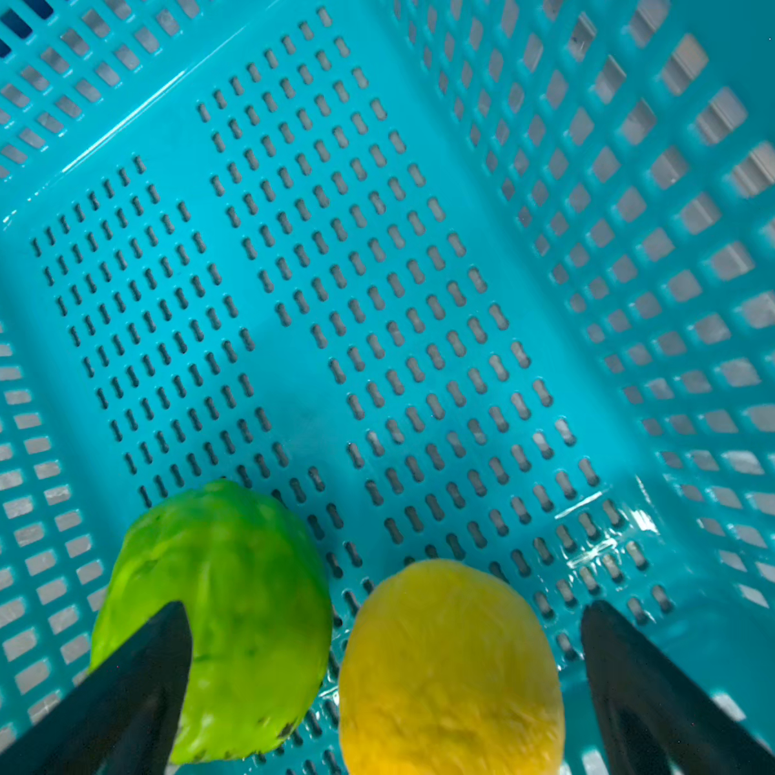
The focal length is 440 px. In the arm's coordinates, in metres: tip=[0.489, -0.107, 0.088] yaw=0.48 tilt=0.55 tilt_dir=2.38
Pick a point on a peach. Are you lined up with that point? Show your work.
Peach: pixel (451, 665)
Where the gripper would land: (402, 595)
Gap right in the picture ≈ 0.013 m
Gap up in the picture ≈ -0.011 m
Picture right, in the arm's axes = (cos(yaw), sin(yaw)) = (cos(0.48), sin(0.48)) = (0.887, 0.462)
Picture up, in the arm's axes = (-sin(yaw), cos(yaw)) = (-0.462, 0.887)
Move = gap right × picture right + gap up × picture up = 0.013 × (0.887, 0.462) + (-0.011) × (-0.462, 0.887) = (0.017, -0.004) m
New position = tip + move = (0.489, -0.107) + (0.017, -0.004) = (0.506, -0.111) m
Length of the move = √(0.017² + (-0.004)²) = 0.017 m
Lined up (within 0.02 m)? 0.017 < 0.02, so yes
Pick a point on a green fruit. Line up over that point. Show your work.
Green fruit: pixel (221, 604)
Where the gripper would land: (402, 595)
Gap right in the picture ≈ -0.047 m
Gap up in the picture ≈ -0.004 m
Picture right, in the arm's axes = (cos(yaw), sin(yaw)) = (cos(0.48), sin(0.48)) = (0.887, 0.462)
Picture up, in the arm's axes = (-sin(yaw), cos(yaw)) = (-0.462, 0.887)
Move = gap right × picture right + gap up × picture up = -0.047 × (0.887, 0.462) + (-0.004) × (-0.462, 0.887) = (-0.040, -0.025) m
New position = tip + move = (0.489, -0.107) + (-0.040, -0.025) = (0.449, -0.132) m
Length of the move = √((-0.040)² + (-0.025)²) = 0.047 m
Lined up before moving (within 0.02 m)? 0.047 ≥ 0.02, so no
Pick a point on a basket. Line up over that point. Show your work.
Basket: pixel (385, 301)
Where the gripper would land: (402, 595)
Gap right in the picture ≈ -0.016 m
Gap up in the picture ≈ 0.084 m
Picture right, in the arm's axes = (cos(yaw), sin(yaw)) = (cos(0.48), sin(0.48)) = (0.887, 0.462)
Picture up, in the arm's axes = (-sin(yaw), cos(yaw)) = (-0.462, 0.887)
Move = gap right × picture right + gap up × picture up = -0.016 × (0.887, 0.462) + 0.084 × (-0.462, 0.887) = (-0.053, 0.067) m
New position = tip + move = (0.489, -0.107) + (-0.053, 0.067) = (0.436, -0.040) m
Length of the move = √((-0.053)² + 0.067²) = 0.085 m
Lined up before moving (within 0.02 m)? 0.085 ≥ 0.02, so no
